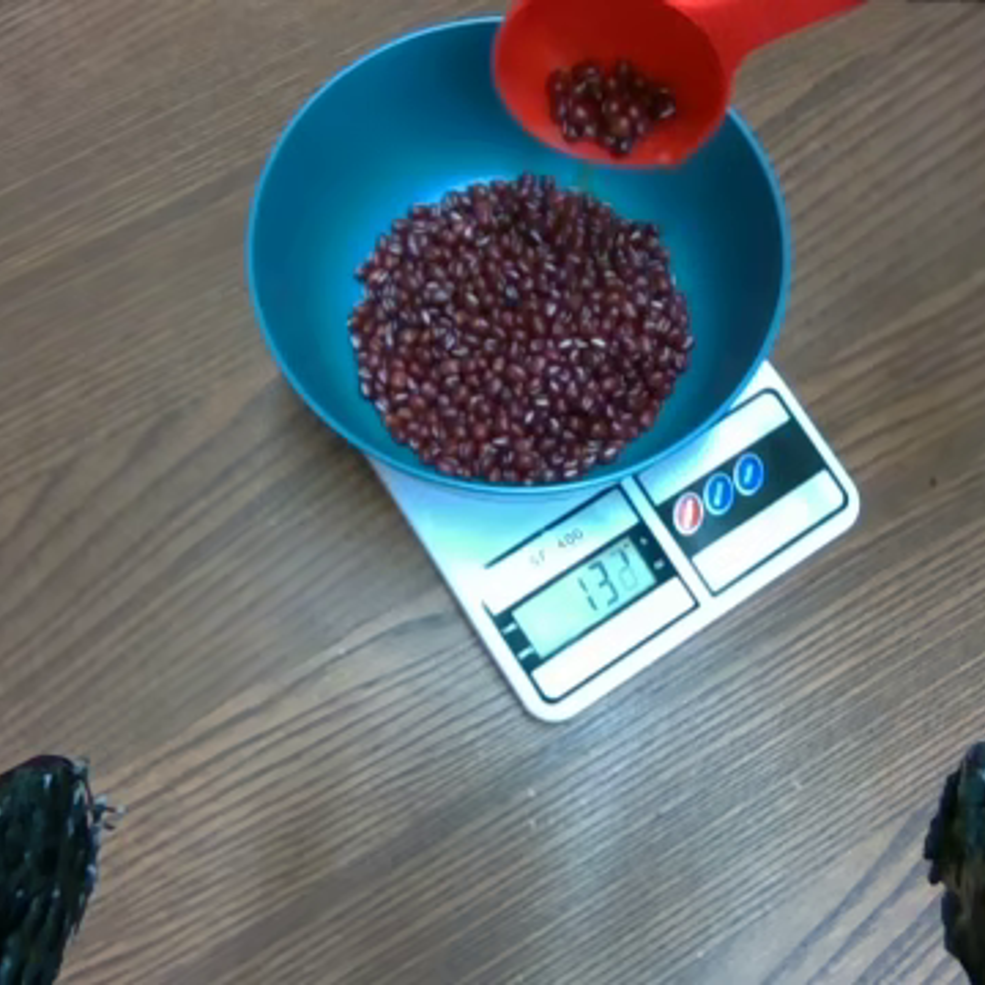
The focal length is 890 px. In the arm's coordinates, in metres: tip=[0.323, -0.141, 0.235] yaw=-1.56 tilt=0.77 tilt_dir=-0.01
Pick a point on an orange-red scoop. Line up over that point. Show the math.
Orange-red scoop: at (682, 39)
Where the gripper would land: (507, 792)
Offset right in the picture ≈ 0.041 m
Offset up in the picture ≈ 0.185 m
Picture right, in the arm's axes = (cos(yaw), sin(yaw)) = (cos(-1.56), sin(-1.56)) = (0.011, -1.000)
Picture up, in the arm's axes = (-sin(yaw), cos(yaw)) = (1.000, 0.011)
Move = offset right × picture right + offset up × picture up = 0.041 × (0.011, -1.000) + 0.185 × (1.000, 0.011) = (0.185, -0.039) m
Goal = tip + move = (0.323, -0.141) + (0.185, -0.039) = (0.508, -0.180) m
Distance to move = √(0.185² + (-0.039)²) = 0.189 m
Lined up already (within 0.02 m)? 0.189 ≥ 0.02, so no
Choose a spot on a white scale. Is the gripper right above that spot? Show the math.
White scale: at (597, 573)
Where the gripper would land: (507, 792)
Offset right in the picture ≈ 0.032 m
Offset up in the picture ≈ 0.078 m
Picture right, in the arm's axes = (cos(yaw), sin(yaw)) = (cos(-1.56), sin(-1.56)) = (0.011, -1.000)
Picture up, in the arm's axes = (-sin(yaw), cos(yaw)) = (1.000, 0.011)
Move = offset right × picture right + offset up × picture up = 0.032 × (0.011, -1.000) + 0.078 × (1.000, 0.011) = (0.078, -0.031) m
Goal = tip + move = (0.323, -0.141) + (0.078, -0.031) = (0.401, -0.172) m
Distance to move = √(0.078² + (-0.031)²) = 0.084 m
Lined up (within 0.02 m)? 0.084 ≥ 0.02, so no
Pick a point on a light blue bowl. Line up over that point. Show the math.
Light blue bowl: at (403, 132)
Where the gripper would land: (507, 792)
Offset right in the picture ≈ -0.043 m
Offset up in the picture ≈ 0.226 m
Picture right, in the arm's axes = (cos(yaw), sin(yaw)) = (cos(-1.56), sin(-1.56)) = (0.011, -1.000)
Picture up, in the arm's axes = (-sin(yaw), cos(yaw)) = (1.000, 0.011)
Move = offset right × picture right + offset up × picture up = -0.043 × (0.011, -1.000) + 0.226 × (1.000, 0.011) = (0.226, 0.045) m
Goal = tip + move = (0.323, -0.141) + (0.226, 0.045) = (0.549, -0.096) m
Distance to move = √(0.226² + 0.045²) = 0.230 m
Lined up already (within 0.02 m)? 0.230 ≥ 0.02, so no
